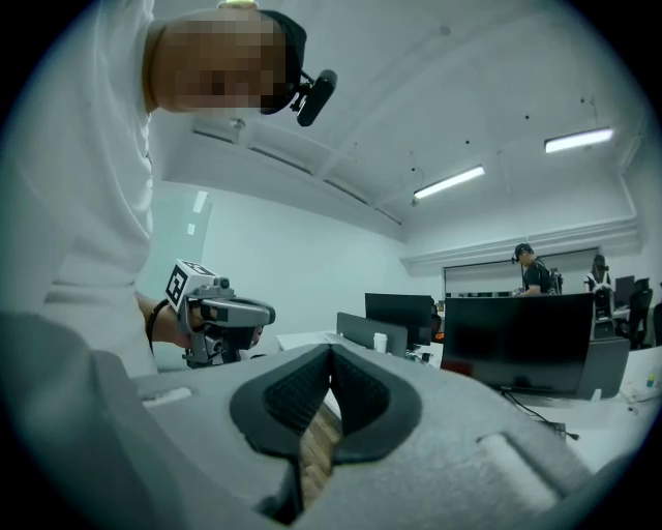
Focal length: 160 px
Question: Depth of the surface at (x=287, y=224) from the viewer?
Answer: 225 cm

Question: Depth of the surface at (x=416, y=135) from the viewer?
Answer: 175 cm

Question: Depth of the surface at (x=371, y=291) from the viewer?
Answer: 304 cm

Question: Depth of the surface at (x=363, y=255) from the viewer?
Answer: 304 cm

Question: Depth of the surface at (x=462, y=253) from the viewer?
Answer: 261 cm

